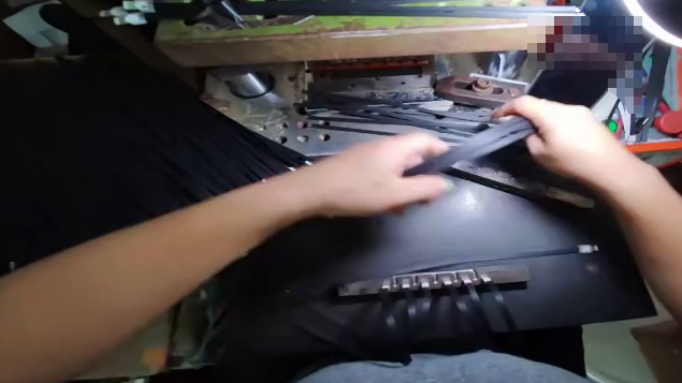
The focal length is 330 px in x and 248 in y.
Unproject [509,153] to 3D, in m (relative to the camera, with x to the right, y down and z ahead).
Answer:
(0.184, -0.054, 0.334)

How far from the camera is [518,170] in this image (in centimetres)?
32.5

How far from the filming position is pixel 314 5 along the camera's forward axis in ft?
0.754

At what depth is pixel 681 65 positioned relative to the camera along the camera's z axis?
1.182ft

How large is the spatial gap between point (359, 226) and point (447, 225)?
0.303 ft

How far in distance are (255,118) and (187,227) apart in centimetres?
27.4

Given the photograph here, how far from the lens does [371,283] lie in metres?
0.319

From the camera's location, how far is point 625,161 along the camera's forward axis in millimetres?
211

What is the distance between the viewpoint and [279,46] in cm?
23.2

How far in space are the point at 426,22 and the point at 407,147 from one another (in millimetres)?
110

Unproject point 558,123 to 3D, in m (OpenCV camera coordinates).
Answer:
(0.171, -0.071, 0.231)

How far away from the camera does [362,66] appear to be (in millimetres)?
382

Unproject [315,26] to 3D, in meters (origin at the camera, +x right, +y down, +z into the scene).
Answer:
(-0.015, -0.144, 0.223)

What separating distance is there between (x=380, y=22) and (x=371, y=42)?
0.017 m

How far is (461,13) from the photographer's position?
0.205 meters

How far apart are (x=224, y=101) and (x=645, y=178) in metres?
0.464

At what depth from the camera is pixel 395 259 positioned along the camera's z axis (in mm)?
337

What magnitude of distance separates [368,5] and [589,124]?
20.1 centimetres
